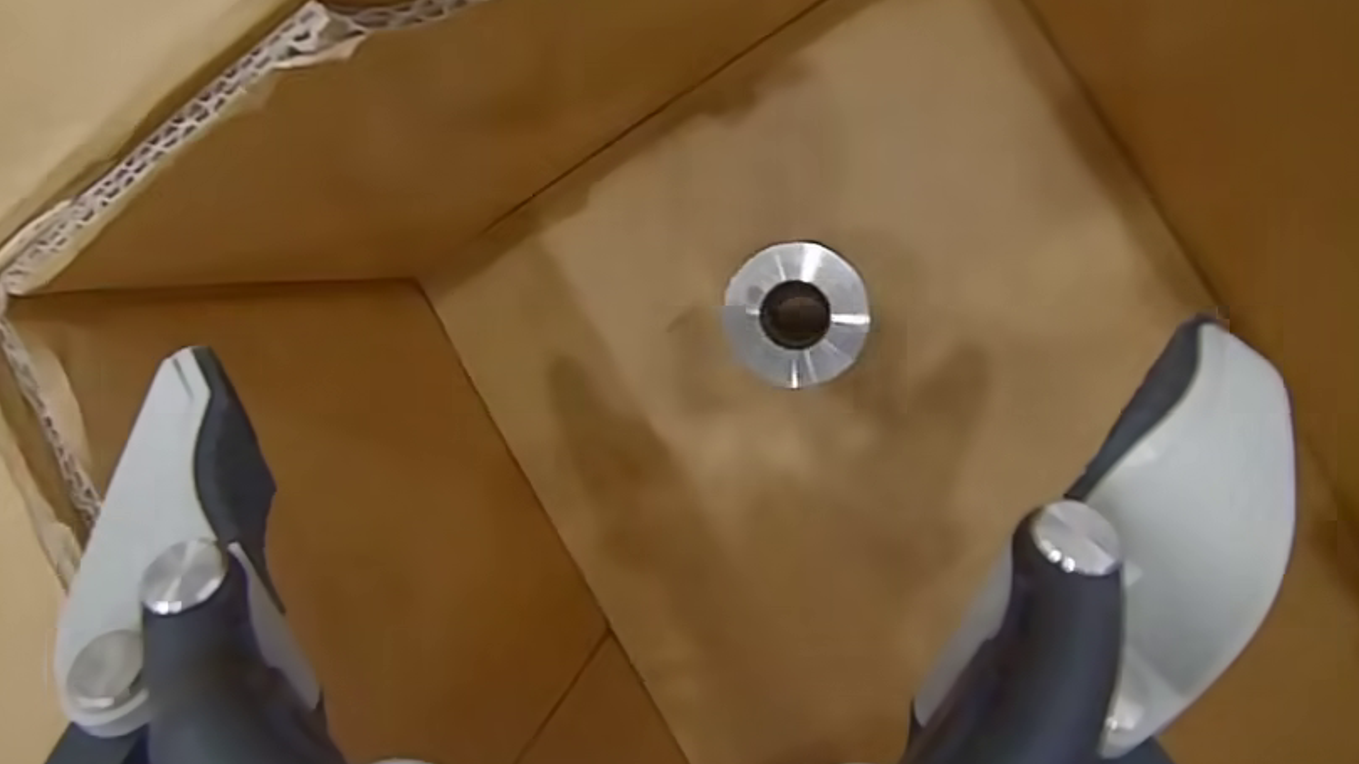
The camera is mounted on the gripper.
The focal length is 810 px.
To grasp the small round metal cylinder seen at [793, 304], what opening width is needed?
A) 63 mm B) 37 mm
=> B)
